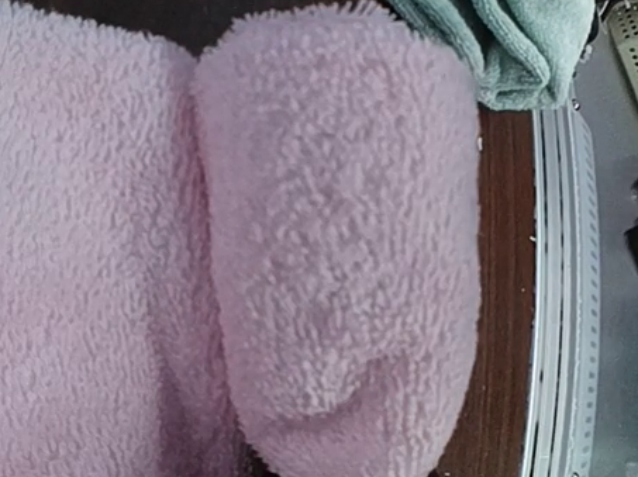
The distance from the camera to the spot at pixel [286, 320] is 7.2 centimetres.
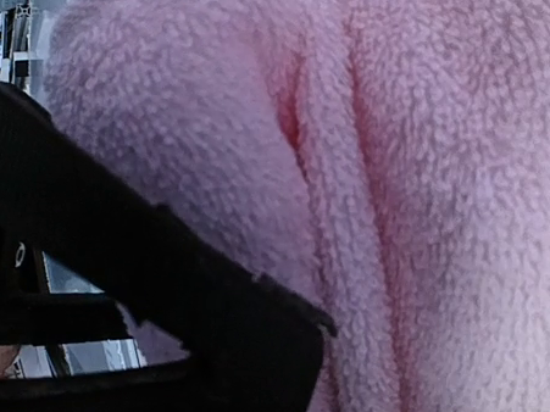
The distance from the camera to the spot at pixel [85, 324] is 8.9 centimetres.
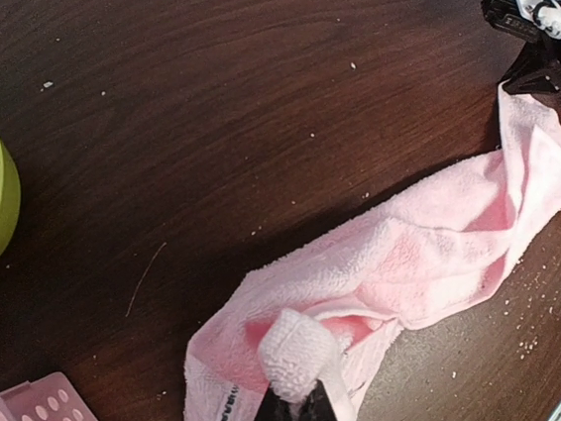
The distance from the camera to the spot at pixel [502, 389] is 22.4 centimetres.
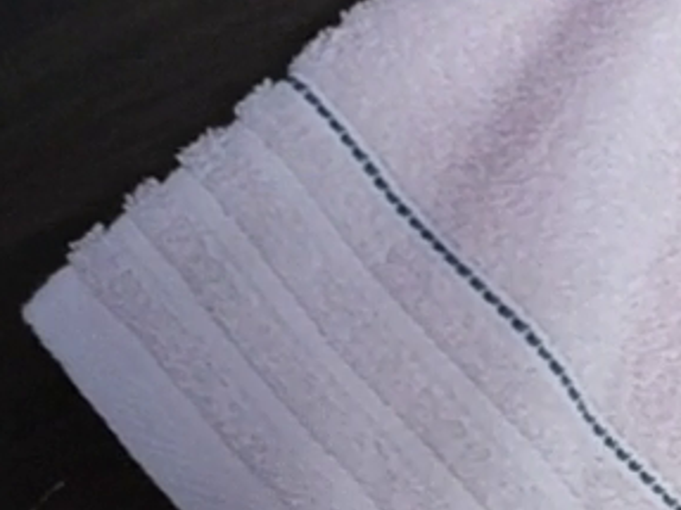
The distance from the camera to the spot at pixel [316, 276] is 16.1 centimetres.
